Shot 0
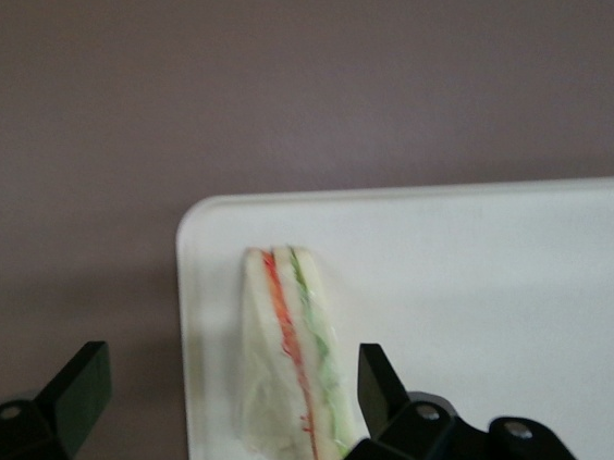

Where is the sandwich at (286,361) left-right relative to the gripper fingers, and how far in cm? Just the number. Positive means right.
+2.5
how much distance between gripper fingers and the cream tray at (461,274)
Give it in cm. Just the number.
23.0
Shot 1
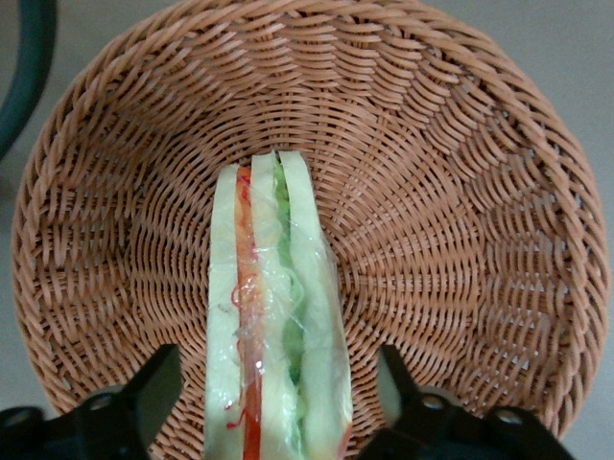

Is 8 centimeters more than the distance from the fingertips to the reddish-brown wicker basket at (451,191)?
no
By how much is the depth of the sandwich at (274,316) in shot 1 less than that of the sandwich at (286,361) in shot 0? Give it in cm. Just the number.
14.0
